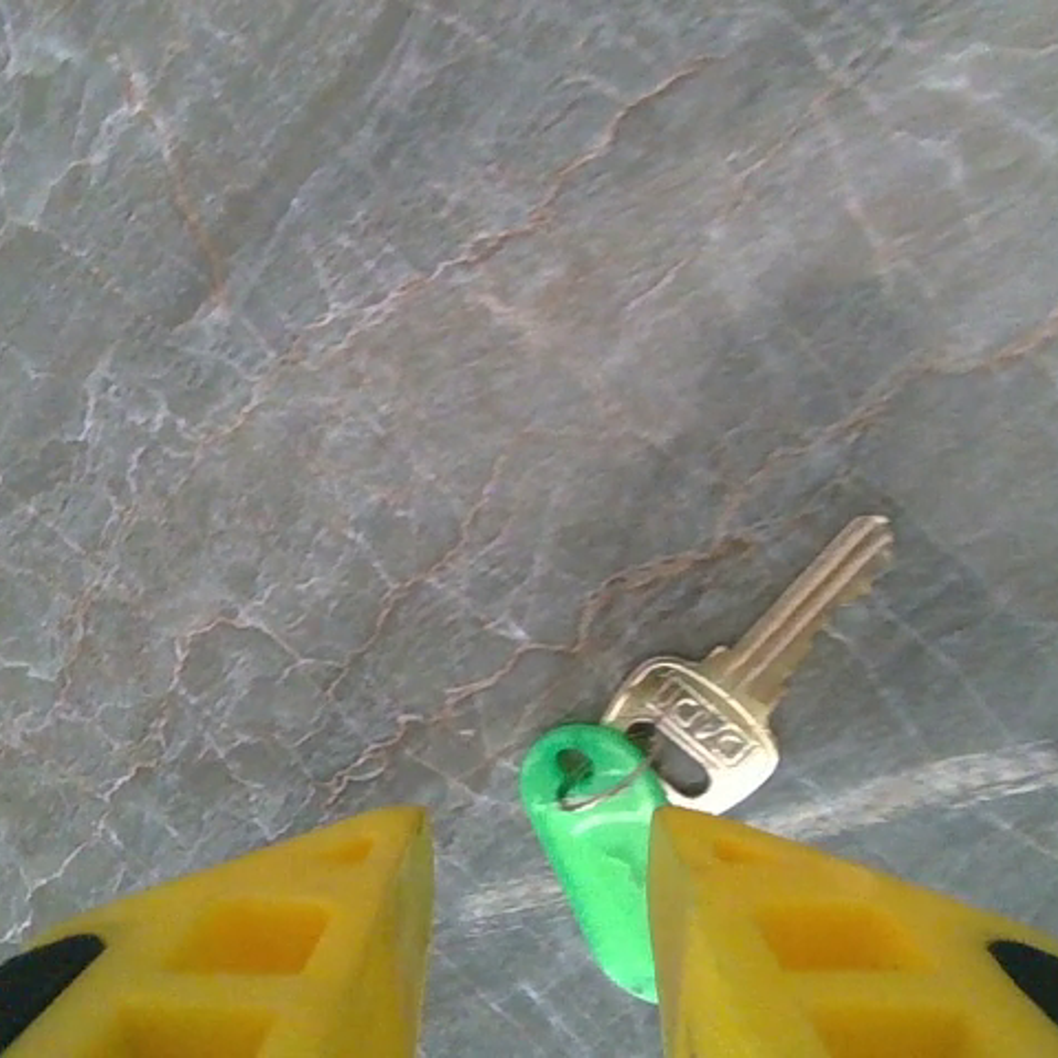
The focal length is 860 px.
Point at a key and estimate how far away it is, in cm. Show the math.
Pixel: (699, 710)
Edge pixels: (656, 763), (886, 565)
Size in the image = √((886 − 656)² + (763 − 565)²) = 303 px
Physical size ≈ 4.5 cm
Depth = focal length × physical size / size in the image = 860 × 4.5 / 303 = 12.8 cm
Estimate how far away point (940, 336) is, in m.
0.111
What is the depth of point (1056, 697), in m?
0.115
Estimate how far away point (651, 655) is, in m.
0.129
